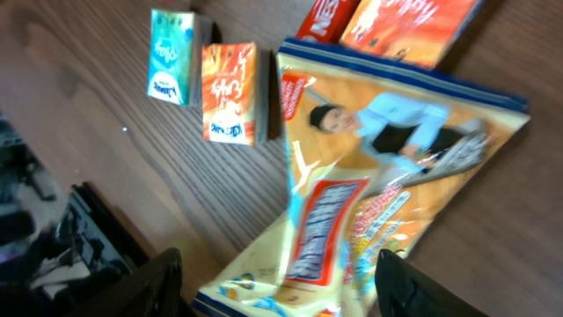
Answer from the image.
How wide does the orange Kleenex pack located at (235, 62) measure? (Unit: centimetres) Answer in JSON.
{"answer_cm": 5.1}
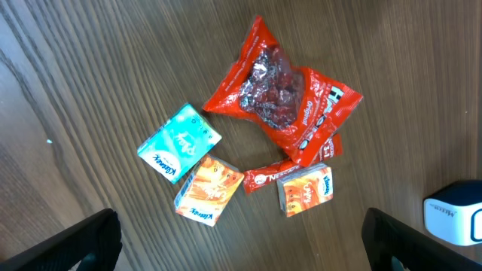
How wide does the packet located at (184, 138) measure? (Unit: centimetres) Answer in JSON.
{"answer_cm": 5.1}
